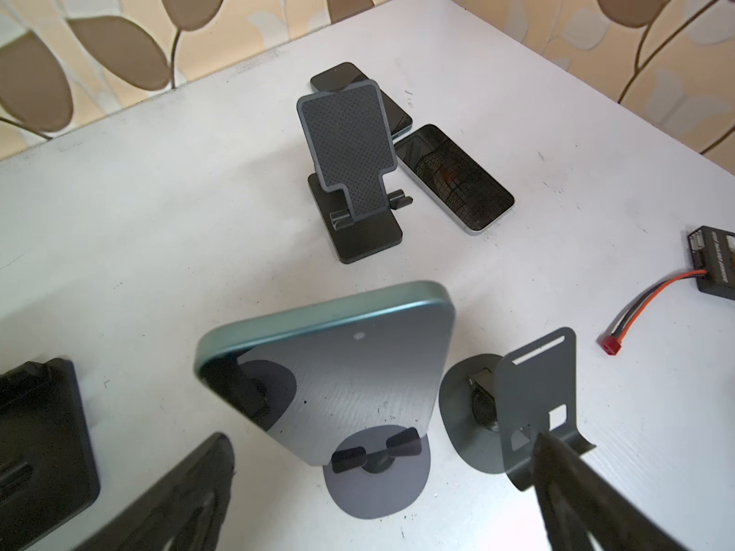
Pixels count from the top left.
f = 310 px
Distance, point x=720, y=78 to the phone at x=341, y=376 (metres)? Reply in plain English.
Around 0.599 metres, point to point.
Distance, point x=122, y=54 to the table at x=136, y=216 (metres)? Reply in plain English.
Around 0.221 metres, point to point.
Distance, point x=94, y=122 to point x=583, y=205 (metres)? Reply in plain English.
Around 0.595 metres, point to point.
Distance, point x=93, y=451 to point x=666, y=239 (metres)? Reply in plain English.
Around 0.558 metres, point to point.
